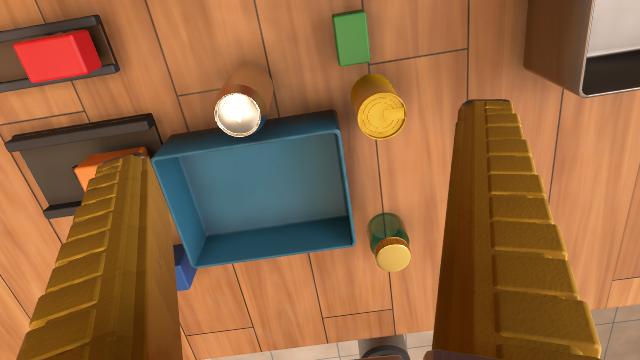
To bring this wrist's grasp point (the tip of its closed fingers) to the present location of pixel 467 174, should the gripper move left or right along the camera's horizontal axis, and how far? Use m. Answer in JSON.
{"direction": "right", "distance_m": 0.045}

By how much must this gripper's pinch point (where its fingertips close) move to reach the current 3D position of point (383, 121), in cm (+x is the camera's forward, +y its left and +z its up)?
(31.4, -8.1, 6.0)

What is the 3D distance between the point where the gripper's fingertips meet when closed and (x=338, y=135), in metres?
0.332

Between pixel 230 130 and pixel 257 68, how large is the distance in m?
0.110

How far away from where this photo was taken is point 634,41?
524 mm

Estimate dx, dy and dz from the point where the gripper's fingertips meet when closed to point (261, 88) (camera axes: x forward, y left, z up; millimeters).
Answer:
(296, 61, 95)

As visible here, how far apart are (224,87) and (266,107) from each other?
0.162ft

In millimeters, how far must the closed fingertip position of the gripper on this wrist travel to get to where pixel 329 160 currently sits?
427

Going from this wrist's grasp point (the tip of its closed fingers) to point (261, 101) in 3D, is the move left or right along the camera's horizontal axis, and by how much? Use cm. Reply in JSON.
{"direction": "left", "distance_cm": 5.8}

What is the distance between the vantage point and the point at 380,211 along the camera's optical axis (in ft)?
2.112

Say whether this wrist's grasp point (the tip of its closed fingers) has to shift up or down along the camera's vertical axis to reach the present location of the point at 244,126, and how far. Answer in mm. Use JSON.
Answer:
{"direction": "up", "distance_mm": 50}

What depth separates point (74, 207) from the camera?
23.49 inches

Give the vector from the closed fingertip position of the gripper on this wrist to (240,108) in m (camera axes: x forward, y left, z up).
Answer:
(0.271, 0.080, 0.068)

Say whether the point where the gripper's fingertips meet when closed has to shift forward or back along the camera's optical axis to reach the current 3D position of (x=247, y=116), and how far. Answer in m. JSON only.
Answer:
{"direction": "forward", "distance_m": 0.276}

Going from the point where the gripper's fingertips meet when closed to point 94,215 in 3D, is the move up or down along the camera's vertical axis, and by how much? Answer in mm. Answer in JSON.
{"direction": "down", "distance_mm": 20}

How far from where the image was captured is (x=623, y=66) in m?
0.485

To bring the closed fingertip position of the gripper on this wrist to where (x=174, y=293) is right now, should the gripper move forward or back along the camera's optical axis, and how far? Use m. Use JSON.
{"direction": "back", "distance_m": 0.048}

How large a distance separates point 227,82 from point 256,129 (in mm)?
64

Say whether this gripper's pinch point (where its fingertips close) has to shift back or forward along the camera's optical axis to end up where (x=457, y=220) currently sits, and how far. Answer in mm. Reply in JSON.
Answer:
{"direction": "back", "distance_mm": 74}

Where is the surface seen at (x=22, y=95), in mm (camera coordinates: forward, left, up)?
(545, 398, 113)
